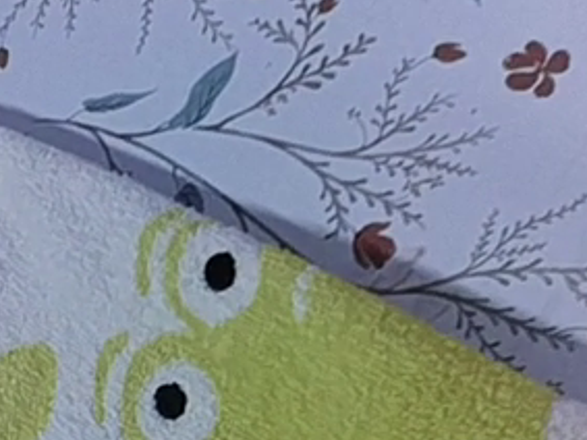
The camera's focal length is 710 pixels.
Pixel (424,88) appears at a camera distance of 17.7 centimetres.
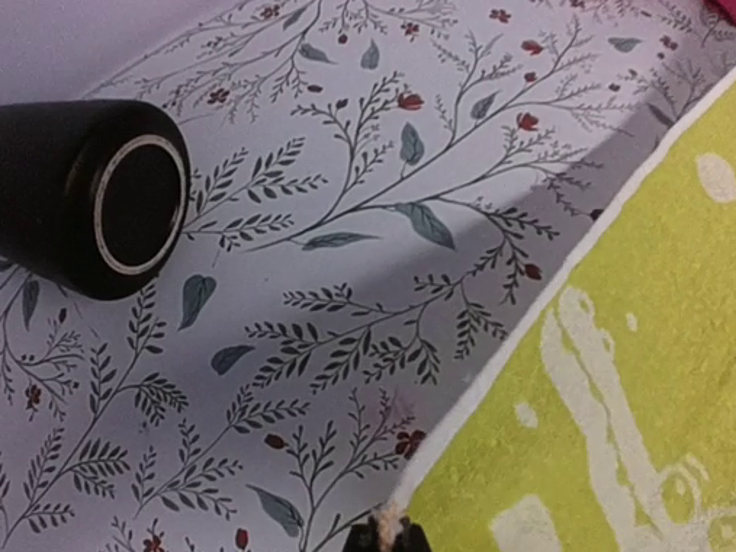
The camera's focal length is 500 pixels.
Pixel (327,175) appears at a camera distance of 27.8 centimetres.
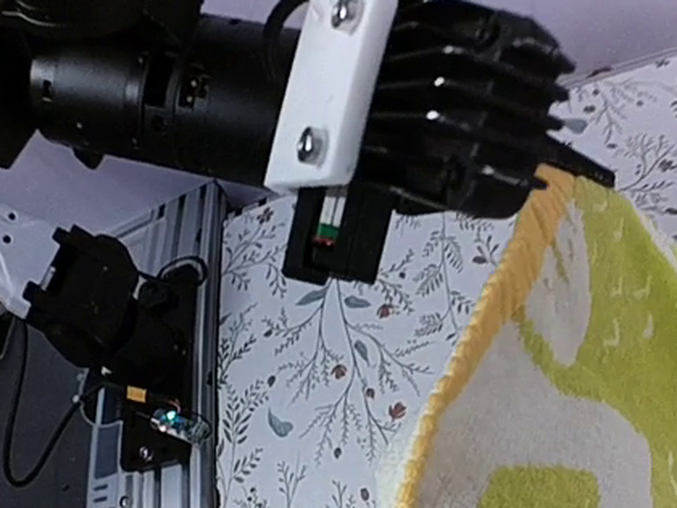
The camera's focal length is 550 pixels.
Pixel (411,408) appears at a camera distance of 35.1 centimetres.
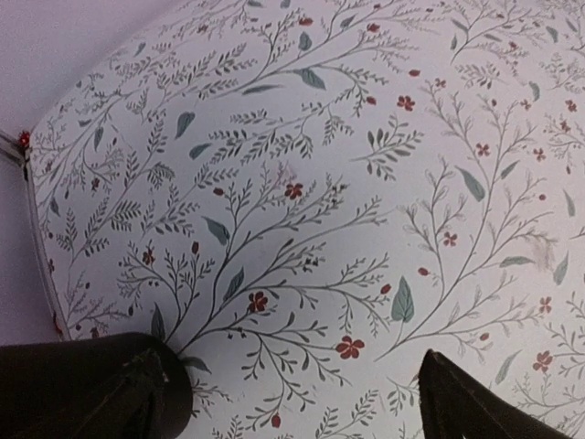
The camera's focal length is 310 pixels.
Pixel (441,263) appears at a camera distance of 21.1 centimetres.
